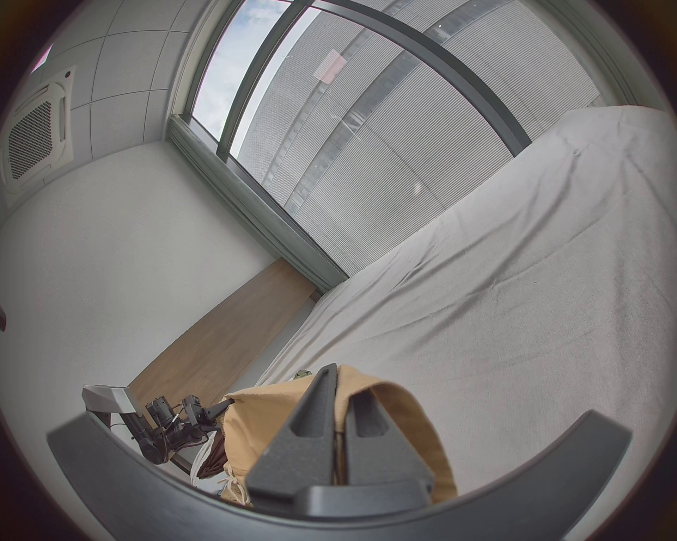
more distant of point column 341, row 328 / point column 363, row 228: point column 363, row 228
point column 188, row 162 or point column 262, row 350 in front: point column 262, row 350
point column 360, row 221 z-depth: 118.6cm
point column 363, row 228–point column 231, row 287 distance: 99.4cm
